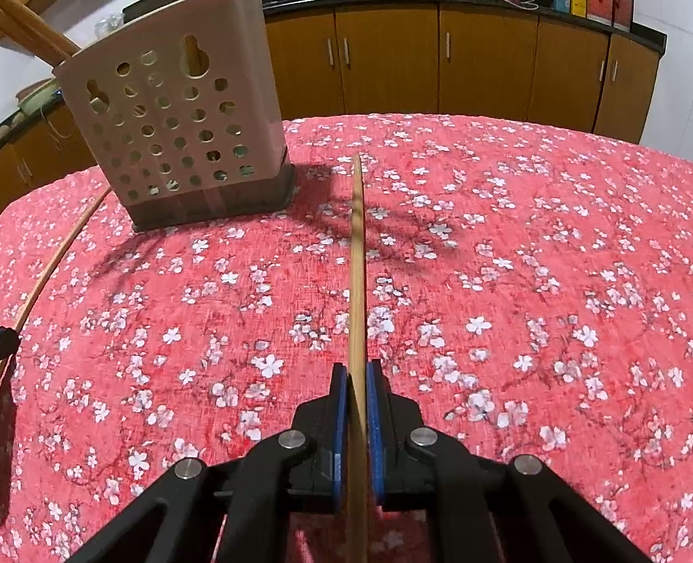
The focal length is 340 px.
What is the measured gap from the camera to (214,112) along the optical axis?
159mm

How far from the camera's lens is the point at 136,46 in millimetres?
117

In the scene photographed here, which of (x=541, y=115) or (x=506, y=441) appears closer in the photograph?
(x=506, y=441)

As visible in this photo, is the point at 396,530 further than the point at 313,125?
No

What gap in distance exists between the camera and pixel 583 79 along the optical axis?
0.992 meters

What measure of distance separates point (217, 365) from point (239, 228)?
0.317 ft

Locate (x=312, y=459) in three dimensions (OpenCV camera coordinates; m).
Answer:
(-0.009, 0.043, 0.074)

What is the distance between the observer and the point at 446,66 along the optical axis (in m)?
1.061

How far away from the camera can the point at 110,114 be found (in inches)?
5.78

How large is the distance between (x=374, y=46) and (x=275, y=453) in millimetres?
1316

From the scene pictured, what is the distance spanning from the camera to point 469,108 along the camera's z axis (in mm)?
1189

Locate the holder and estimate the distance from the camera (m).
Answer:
(177, 127), 0.163 m

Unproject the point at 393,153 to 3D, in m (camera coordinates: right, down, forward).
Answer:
(0.036, -0.100, 0.248)

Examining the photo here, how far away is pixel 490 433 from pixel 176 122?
0.218m

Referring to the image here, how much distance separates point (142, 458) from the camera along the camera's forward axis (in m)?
0.110

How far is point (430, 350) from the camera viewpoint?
13.5 cm

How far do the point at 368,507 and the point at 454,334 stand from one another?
0.079 m

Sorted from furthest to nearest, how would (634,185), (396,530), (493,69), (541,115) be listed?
(541,115), (493,69), (634,185), (396,530)
